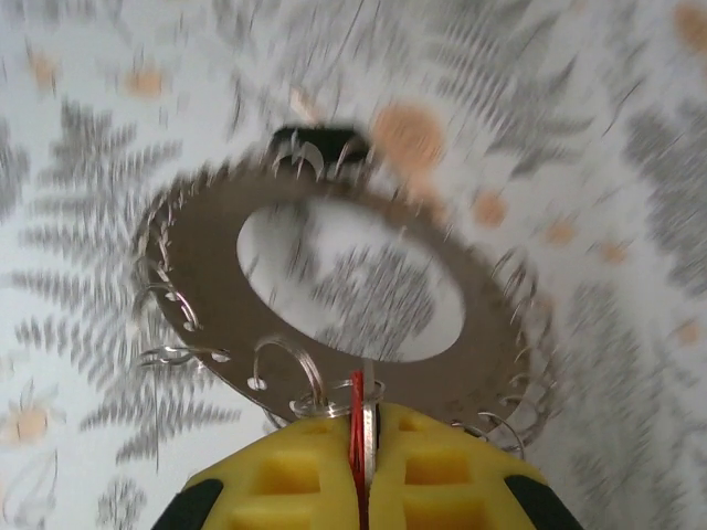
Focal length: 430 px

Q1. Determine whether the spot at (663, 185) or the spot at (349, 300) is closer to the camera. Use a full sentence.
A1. Of the two, the spot at (663, 185) and the spot at (349, 300), the one nearest the camera is the spot at (349, 300).

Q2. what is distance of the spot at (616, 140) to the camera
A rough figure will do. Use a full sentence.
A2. Relative to the camera, the spot at (616, 140) sits at a depth of 259 mm.

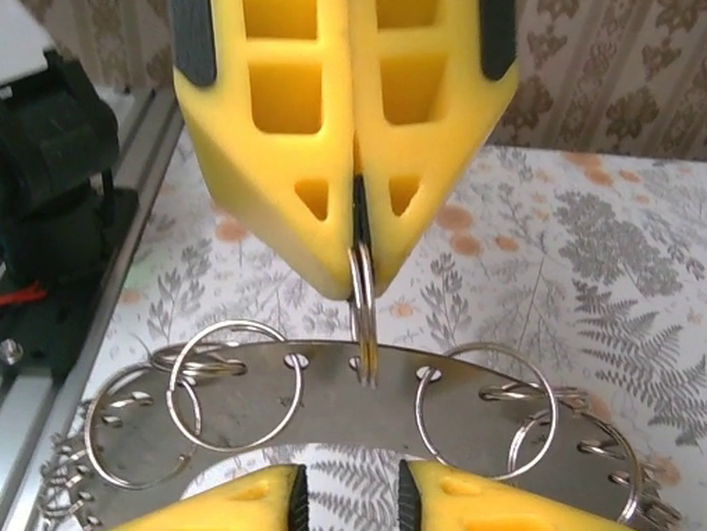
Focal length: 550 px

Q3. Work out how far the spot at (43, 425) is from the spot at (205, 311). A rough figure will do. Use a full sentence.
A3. The estimated distance from the spot at (205, 311) to the spot at (43, 425) is 125 mm.

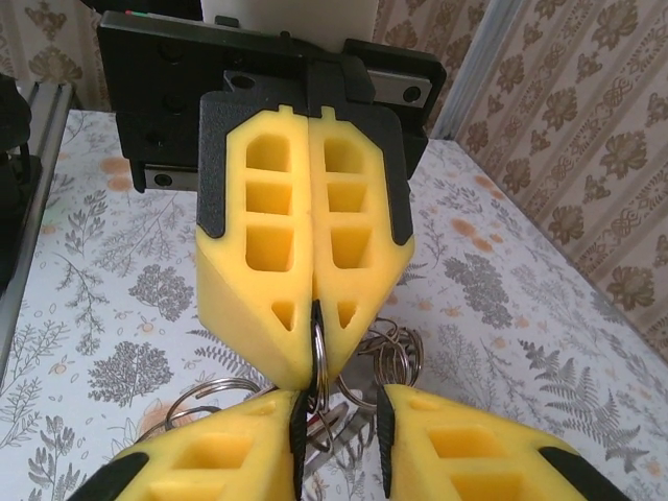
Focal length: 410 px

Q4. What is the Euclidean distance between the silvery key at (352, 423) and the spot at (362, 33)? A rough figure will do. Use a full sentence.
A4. The distance of the silvery key at (352, 423) from the spot at (362, 33) is about 314 mm.

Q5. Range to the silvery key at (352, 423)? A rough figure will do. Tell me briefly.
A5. The silvery key at (352, 423) sits 354 mm from the camera.

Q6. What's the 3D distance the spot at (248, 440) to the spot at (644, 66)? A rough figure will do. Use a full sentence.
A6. The distance of the spot at (248, 440) from the spot at (644, 66) is about 731 mm.

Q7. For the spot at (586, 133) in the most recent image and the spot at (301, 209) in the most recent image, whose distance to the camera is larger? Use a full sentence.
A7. Of the spot at (586, 133) in the most recent image and the spot at (301, 209) in the most recent image, the more remote from the camera is the spot at (586, 133) in the most recent image.

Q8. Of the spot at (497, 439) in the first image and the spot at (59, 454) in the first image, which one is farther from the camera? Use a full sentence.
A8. Ranking the spot at (59, 454) in the first image and the spot at (497, 439) in the first image by depth, the farther comes out as the spot at (497, 439) in the first image.

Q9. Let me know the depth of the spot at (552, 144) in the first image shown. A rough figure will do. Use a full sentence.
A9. The spot at (552, 144) in the first image shown lies at roughly 248 mm from the camera.

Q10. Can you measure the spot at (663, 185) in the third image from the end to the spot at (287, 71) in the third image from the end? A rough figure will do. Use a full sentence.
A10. A string stretched from the spot at (663, 185) in the third image from the end to the spot at (287, 71) in the third image from the end would measure 232 mm.

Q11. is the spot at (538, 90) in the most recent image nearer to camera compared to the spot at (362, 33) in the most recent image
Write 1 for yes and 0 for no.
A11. 0

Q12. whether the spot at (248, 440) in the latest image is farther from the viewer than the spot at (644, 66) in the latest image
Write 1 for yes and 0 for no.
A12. 0

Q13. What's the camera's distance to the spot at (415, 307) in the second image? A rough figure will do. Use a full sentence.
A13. The depth of the spot at (415, 307) in the second image is 416 mm.

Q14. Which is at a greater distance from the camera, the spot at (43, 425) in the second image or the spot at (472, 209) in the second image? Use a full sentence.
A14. When the spot at (43, 425) in the second image and the spot at (472, 209) in the second image are compared by camera distance, the farther is the spot at (472, 209) in the second image.

